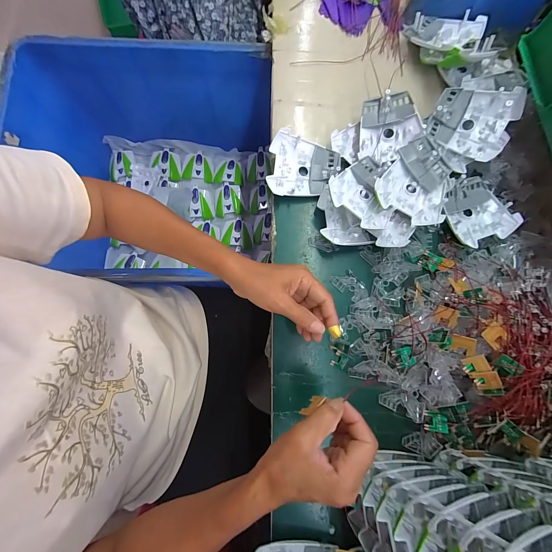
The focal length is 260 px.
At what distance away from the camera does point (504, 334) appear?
324mm

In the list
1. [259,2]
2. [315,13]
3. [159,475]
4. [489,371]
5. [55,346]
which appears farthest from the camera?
[259,2]

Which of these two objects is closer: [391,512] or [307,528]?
[391,512]

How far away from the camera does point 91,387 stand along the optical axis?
0.278 m

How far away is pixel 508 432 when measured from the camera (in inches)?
12.40

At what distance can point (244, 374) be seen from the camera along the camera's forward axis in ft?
1.845

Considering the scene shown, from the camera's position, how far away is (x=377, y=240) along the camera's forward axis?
37.5cm

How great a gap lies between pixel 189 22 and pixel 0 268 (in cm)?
66.4

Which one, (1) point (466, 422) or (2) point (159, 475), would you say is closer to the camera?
(1) point (466, 422)

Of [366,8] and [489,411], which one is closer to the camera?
[489,411]

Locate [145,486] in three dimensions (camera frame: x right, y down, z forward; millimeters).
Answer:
(-192, 311, 389)

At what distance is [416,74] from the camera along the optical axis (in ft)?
1.557

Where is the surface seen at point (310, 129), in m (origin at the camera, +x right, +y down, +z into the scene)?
(0.059, -0.250, 0.451)

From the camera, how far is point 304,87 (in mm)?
454

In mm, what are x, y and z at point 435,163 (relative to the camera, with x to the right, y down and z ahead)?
(230, -162, 379)

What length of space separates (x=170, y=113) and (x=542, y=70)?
0.726 m

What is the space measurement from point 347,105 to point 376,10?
21.3 cm

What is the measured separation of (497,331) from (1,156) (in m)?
0.545

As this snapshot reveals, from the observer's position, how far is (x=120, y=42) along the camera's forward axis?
52.4 centimetres

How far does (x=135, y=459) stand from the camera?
12.93 inches

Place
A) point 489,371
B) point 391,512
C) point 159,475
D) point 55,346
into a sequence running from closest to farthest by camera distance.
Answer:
point 55,346
point 391,512
point 489,371
point 159,475

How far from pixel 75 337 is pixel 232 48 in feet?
1.962

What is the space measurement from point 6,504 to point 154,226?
0.267 metres
